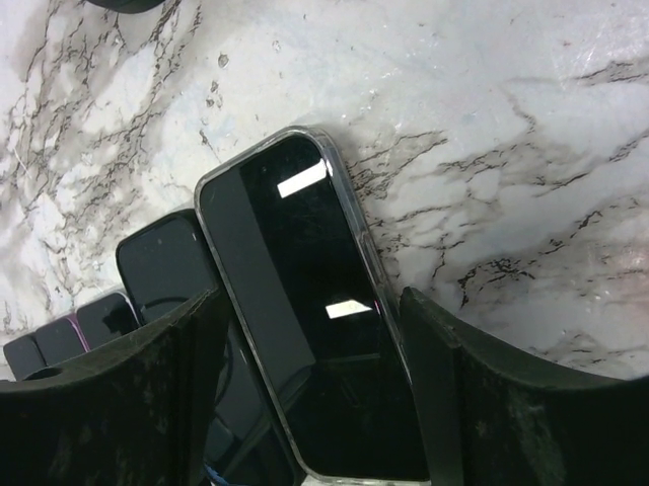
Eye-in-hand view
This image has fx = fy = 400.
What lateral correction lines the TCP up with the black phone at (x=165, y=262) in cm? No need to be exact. left 8cm
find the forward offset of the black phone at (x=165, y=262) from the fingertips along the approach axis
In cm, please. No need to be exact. 4cm
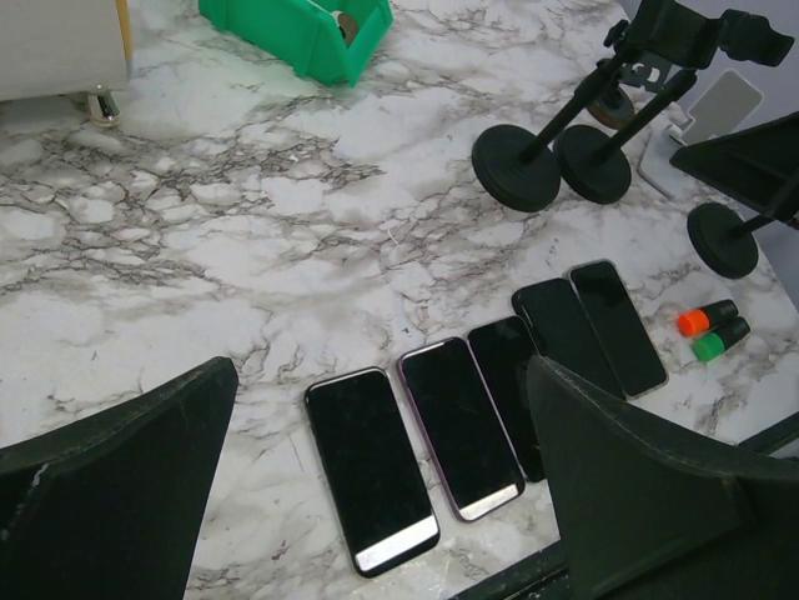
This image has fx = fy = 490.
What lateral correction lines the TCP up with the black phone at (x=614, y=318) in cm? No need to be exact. right 23cm
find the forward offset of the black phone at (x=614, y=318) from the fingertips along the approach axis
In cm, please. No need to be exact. 24cm
